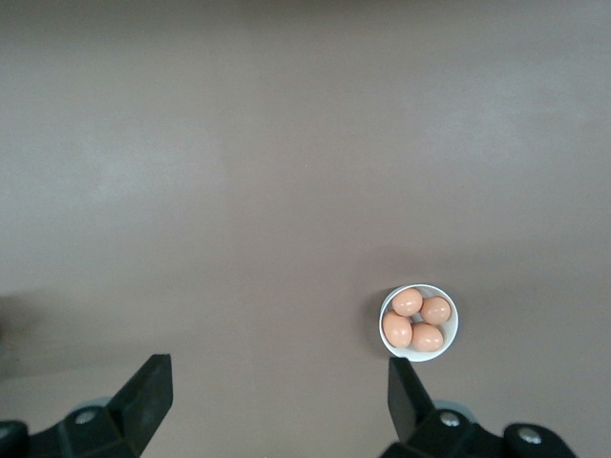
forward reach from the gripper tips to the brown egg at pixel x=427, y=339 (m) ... 0.358
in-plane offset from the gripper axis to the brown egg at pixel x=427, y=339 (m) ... right by 0.189, then down by 0.142
